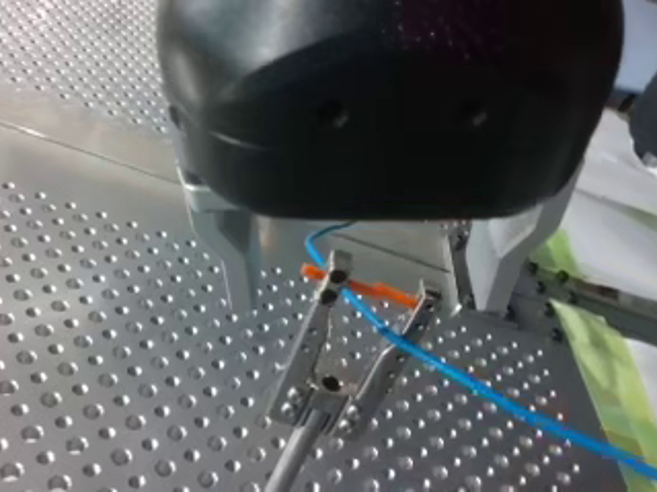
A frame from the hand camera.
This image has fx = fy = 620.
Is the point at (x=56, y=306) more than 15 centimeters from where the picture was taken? yep
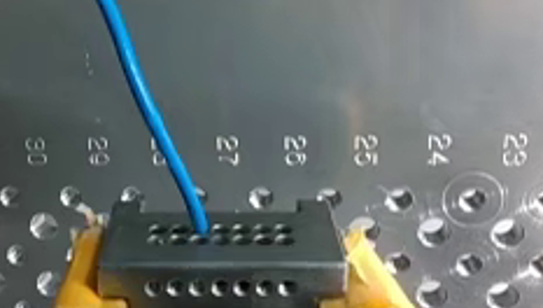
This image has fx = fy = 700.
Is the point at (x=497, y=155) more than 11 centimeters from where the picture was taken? yep
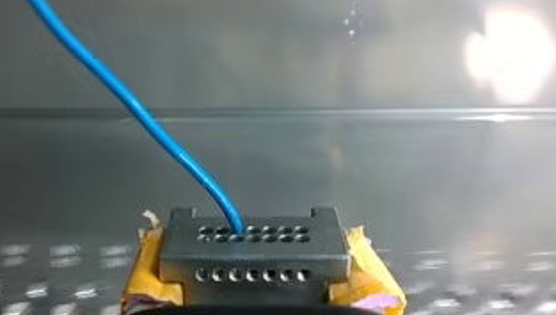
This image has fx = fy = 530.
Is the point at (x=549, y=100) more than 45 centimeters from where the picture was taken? nope
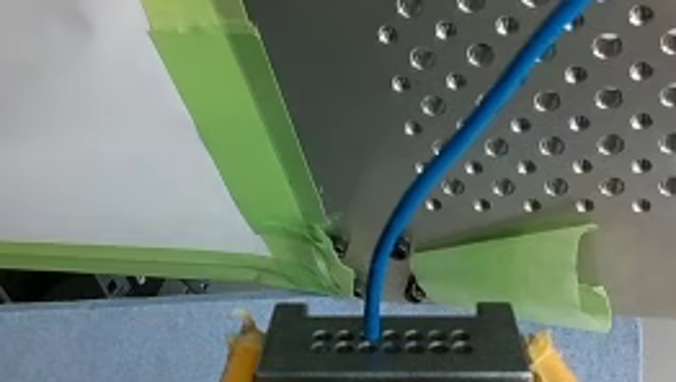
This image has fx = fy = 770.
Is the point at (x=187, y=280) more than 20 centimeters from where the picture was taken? yep
